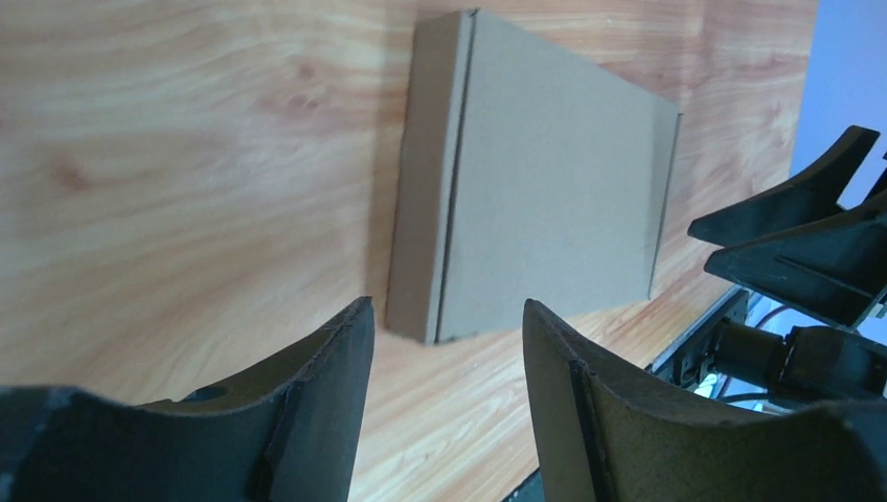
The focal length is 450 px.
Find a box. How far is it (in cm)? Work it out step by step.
Position in the image: (533, 178)
Endpoints: (516, 328), (551, 42)
Size in pixels = √((551 - 516)² + (328 - 42)²) = 288 px
Real size ≈ 13.3 cm
Depth = focal length × real size / size in pixels = 450 × 13.3 / 288 = 20.8 cm
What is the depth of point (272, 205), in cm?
16.3
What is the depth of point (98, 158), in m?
0.127
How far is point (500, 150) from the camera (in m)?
0.192
